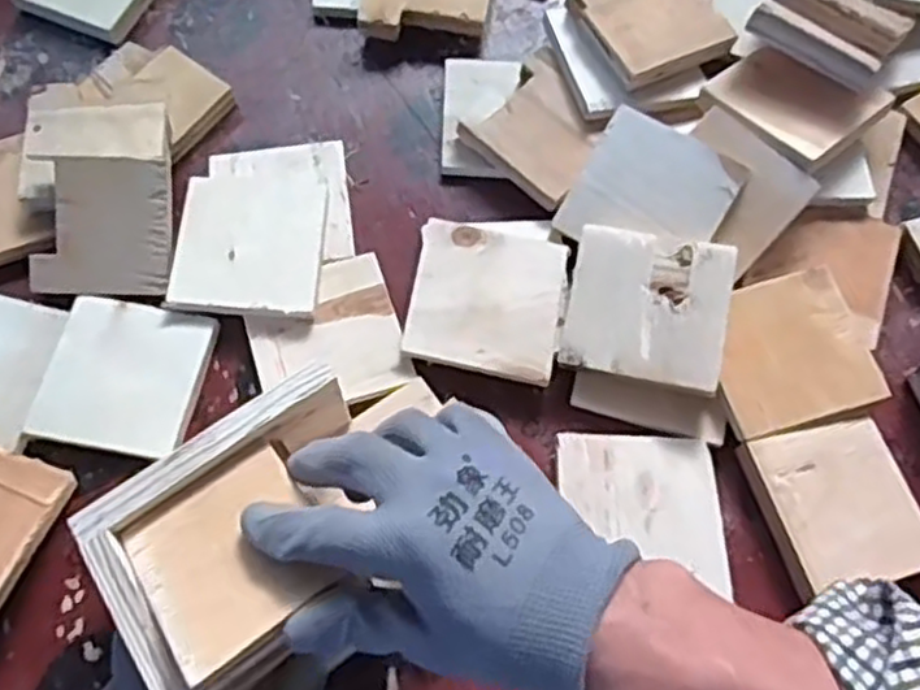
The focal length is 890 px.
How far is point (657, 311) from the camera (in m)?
0.512
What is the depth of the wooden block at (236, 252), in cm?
56.9
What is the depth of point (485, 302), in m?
0.542
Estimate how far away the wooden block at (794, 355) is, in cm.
52.3
